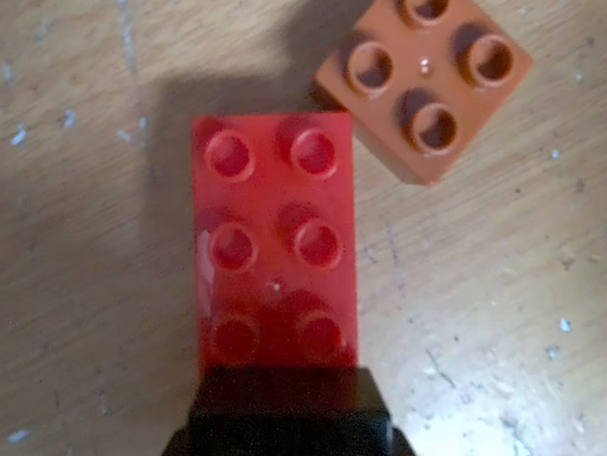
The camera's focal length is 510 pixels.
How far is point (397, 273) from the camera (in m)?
0.12
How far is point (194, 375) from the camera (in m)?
0.11
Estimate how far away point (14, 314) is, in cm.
11.2
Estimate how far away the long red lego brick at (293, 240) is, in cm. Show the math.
True span ~ 3.0 cm
Endpoints: (195, 244), (355, 239)
Span in pixels = sqrt((355 - 195)**2 + (244 - 239)**2) = 160 px
Depth = focal length * true span / span in pixels = 510 * 3.0 / 160 = 9.6 cm
